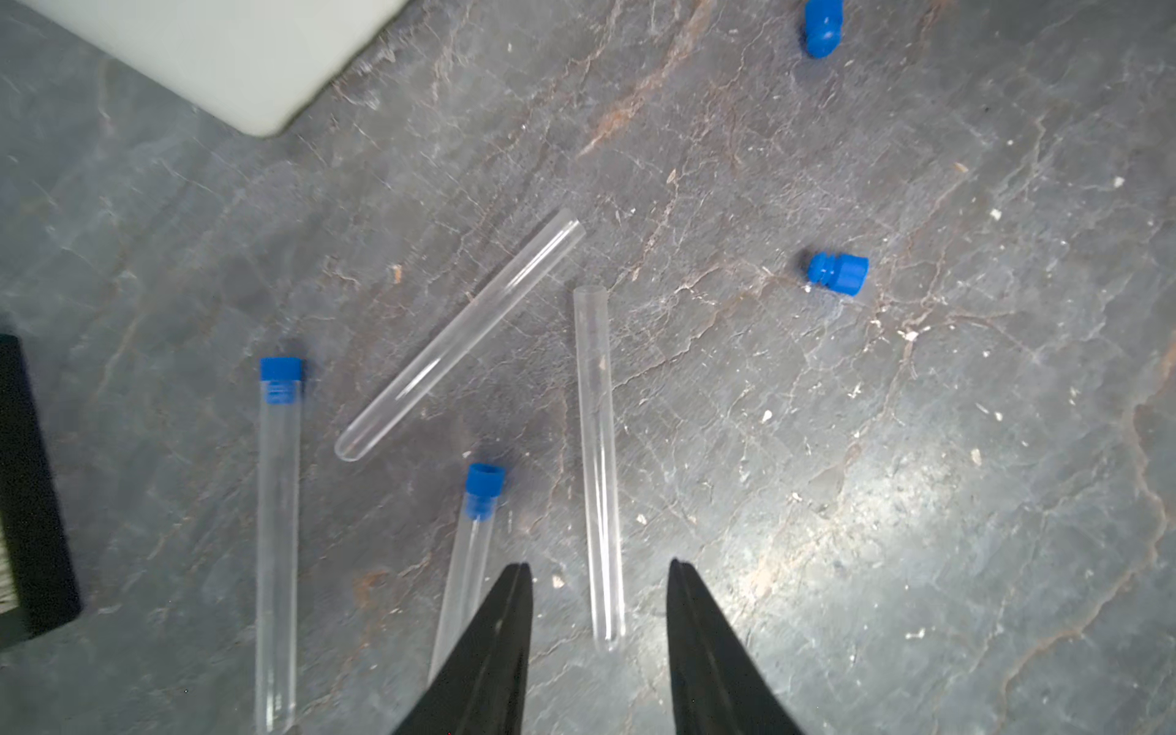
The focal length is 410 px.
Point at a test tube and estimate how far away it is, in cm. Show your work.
Position in the image: (549, 246)
Opposite edges: (338, 456), (575, 219)
Size in the image = sqrt((575 - 338)^2 + (456 - 219)^2) = 335 px
Physical size ≈ 15.0 cm
Depth = focal length * physical size / size in the image = 410 * 15.0 / 335 = 18.4 cm
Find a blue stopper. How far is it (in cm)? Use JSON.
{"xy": [839, 274], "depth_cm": 17.3}
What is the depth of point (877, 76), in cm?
19.2
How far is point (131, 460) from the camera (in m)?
0.206
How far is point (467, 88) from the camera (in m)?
0.207
